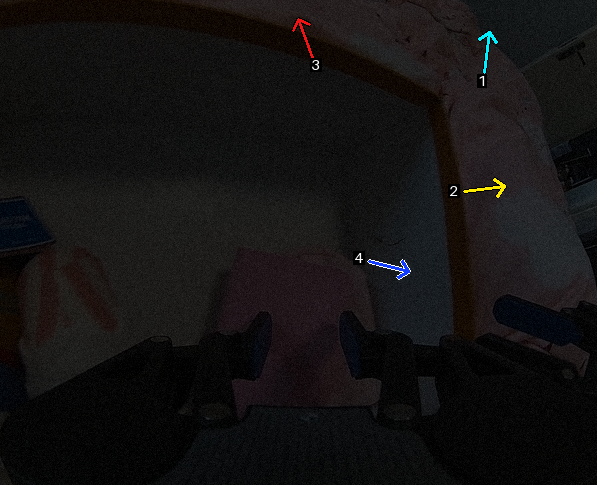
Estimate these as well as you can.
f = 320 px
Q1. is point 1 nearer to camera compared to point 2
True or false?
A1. False

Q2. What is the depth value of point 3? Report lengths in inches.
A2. Approximately 9.4in

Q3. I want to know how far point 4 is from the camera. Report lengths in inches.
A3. Approximately 8.1in

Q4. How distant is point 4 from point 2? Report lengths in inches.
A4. Approximately 7.1in

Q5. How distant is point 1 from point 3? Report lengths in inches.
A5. Approximately 80.0in

